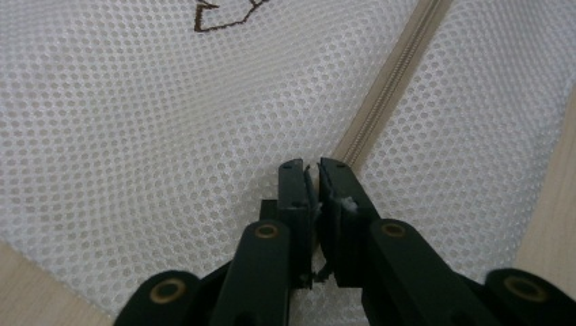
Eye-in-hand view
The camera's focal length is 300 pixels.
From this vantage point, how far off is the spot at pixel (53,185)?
It's about 10.6 cm away.
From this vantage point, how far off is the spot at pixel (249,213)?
It's about 10.3 cm away.
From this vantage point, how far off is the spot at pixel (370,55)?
It's about 11.9 cm away.
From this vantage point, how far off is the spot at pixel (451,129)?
It's about 11.1 cm away.
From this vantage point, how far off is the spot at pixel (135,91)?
It's about 12.8 cm away.
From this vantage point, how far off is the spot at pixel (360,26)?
It's about 12.0 cm away.
